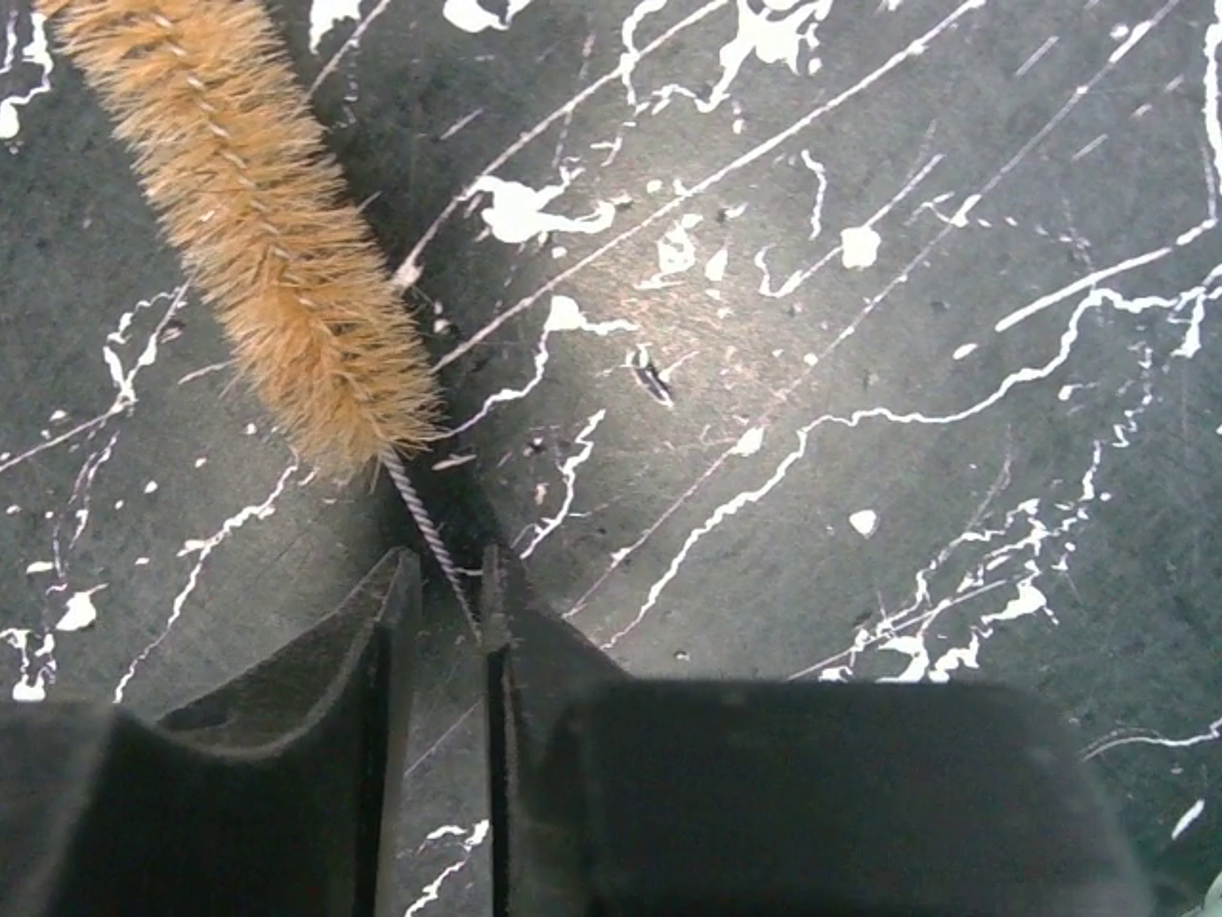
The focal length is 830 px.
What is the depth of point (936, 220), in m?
0.132
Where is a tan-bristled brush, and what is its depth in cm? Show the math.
Location: (182, 58)
Opposite edges: (220, 320), (368, 237)
Size in pixels = sqrt((368 - 220)**2 + (320 - 237)**2) = 170 px
Physical size ~ 2.8 cm
Depth = focal length * physical size / size in pixels = 830 * 2.8 / 170 = 13.7 cm
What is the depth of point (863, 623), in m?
0.156
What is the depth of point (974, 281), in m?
0.136
